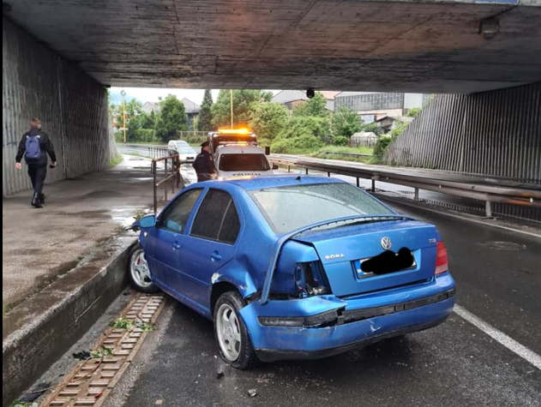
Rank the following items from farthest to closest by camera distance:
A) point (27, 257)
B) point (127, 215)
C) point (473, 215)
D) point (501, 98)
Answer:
point (501, 98) > point (473, 215) > point (127, 215) > point (27, 257)

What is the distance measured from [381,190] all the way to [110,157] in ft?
57.7

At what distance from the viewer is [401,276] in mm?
3646

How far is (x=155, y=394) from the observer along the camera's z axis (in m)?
3.46

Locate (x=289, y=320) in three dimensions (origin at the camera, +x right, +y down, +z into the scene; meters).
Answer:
(0.13, 0.80, 3.35)

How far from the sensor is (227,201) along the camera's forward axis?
4.32 m

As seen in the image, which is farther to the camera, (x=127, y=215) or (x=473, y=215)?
(x=473, y=215)

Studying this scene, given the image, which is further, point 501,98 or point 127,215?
point 501,98

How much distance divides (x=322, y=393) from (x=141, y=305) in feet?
9.01

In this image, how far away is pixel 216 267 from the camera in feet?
13.2

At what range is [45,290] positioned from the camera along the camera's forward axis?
473cm

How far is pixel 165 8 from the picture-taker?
1100cm

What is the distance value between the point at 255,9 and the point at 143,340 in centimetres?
873

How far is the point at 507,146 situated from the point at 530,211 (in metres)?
12.3

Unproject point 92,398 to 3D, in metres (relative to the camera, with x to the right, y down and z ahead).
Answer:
(-1.24, 1.36, 3.43)

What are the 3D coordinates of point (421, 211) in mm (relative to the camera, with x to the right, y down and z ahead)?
(3903, 200, 12695)

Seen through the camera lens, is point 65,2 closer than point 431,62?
Yes

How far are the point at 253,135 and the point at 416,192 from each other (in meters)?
7.45

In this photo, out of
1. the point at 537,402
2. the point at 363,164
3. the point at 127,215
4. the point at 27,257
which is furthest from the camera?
the point at 363,164

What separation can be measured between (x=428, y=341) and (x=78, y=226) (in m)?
6.38

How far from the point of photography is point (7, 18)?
41.0 ft

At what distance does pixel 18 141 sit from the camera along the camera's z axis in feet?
44.5

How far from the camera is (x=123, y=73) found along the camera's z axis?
2125cm
